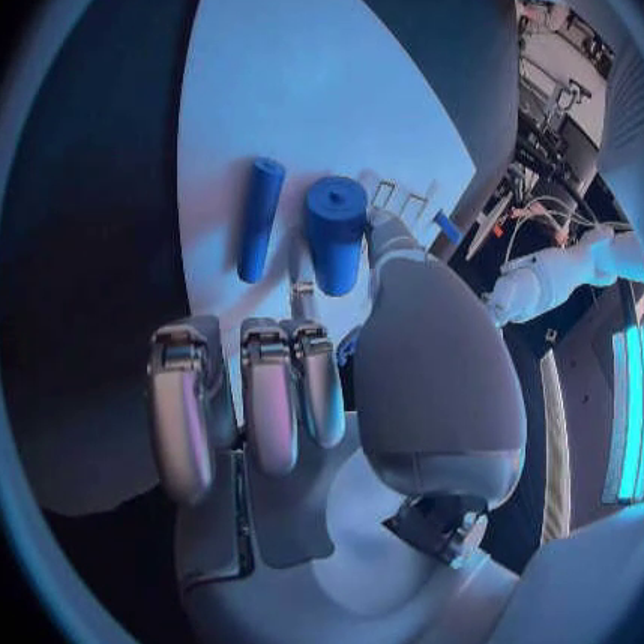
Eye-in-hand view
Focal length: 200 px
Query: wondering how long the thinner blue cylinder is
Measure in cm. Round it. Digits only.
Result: 5
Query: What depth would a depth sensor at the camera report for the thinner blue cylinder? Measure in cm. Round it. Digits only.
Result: 8
